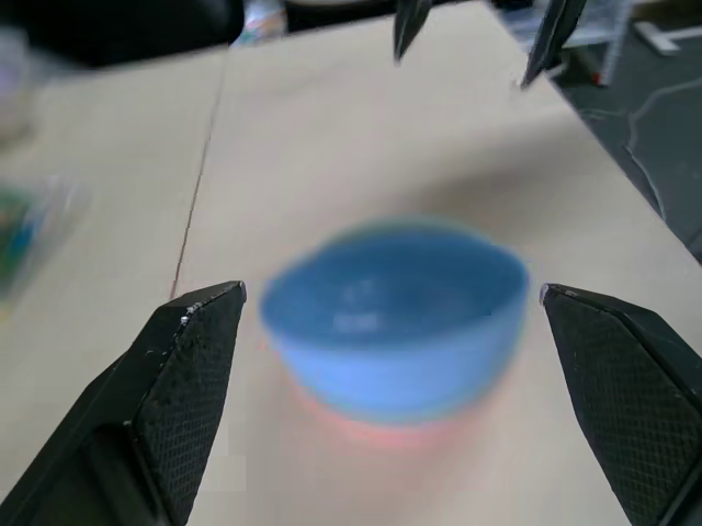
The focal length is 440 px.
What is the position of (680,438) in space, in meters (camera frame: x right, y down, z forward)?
(0.046, 0.024, 0.059)

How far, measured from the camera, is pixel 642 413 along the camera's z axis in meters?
0.067

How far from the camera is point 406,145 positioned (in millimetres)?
393

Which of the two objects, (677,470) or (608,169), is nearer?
(677,470)

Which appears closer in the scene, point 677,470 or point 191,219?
point 677,470

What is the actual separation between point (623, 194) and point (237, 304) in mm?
329

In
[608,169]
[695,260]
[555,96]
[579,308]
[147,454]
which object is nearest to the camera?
[147,454]

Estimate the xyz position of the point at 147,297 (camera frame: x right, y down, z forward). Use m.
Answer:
(-0.146, 0.023, 0.311)

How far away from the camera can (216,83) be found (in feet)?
1.715

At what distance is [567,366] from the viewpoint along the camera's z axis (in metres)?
0.091

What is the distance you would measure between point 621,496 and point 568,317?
3.4 cm

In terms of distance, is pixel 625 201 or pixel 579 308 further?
pixel 625 201

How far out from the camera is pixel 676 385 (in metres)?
0.060

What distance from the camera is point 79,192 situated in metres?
0.389

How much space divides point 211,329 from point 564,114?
0.418 metres

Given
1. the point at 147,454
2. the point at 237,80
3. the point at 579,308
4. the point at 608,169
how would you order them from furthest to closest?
the point at 237,80, the point at 608,169, the point at 579,308, the point at 147,454

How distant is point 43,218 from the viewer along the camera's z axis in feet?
1.162

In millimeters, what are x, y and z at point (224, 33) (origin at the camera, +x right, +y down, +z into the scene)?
(-247, -461, 845)

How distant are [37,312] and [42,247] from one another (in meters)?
0.067

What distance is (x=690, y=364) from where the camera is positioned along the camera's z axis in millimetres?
63

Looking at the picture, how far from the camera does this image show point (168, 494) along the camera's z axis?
6.3 centimetres

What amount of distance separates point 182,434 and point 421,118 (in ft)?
1.314
